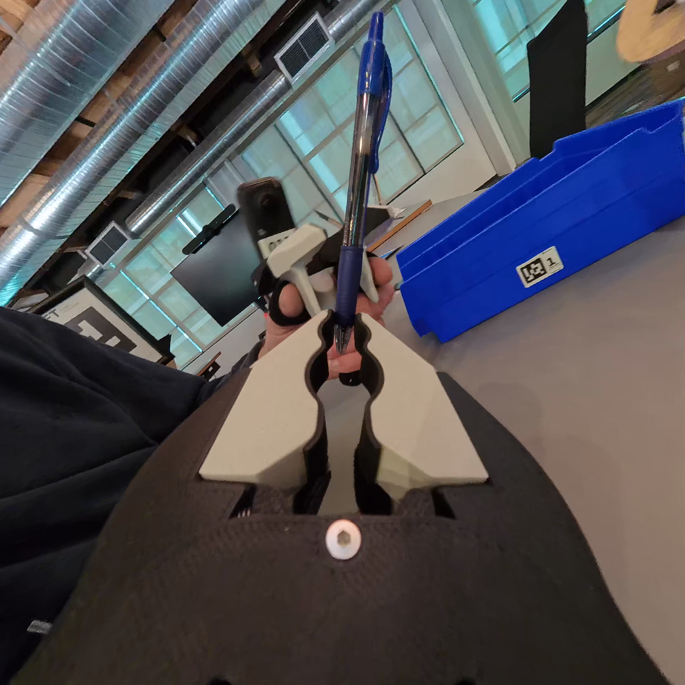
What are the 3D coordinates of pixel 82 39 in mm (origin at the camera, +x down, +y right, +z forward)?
(-1955, -1676, 1856)

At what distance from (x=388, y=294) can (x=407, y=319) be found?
32.9 cm

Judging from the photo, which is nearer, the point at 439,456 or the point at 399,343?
the point at 439,456

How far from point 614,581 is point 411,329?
38.6 cm

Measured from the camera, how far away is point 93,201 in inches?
118.66

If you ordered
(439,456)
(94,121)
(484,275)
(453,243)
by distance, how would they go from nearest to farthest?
(439,456) → (484,275) → (453,243) → (94,121)

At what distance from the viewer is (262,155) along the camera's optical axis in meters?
4.62

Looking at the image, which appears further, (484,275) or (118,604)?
(484,275)

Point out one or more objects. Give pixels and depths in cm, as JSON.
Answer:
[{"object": "white label", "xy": [539, 265], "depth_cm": 31.9}]

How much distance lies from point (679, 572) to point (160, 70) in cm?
376.9

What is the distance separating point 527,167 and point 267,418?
0.55 m

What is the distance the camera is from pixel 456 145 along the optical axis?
4.64 meters

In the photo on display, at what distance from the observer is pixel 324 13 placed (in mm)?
3646

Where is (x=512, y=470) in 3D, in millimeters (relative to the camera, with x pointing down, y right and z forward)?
(29, 39, 65)

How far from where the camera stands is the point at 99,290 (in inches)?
30.65

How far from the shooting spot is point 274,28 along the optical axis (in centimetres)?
332.3

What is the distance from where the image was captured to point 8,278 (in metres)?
3.09

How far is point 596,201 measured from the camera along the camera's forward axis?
28.1 centimetres
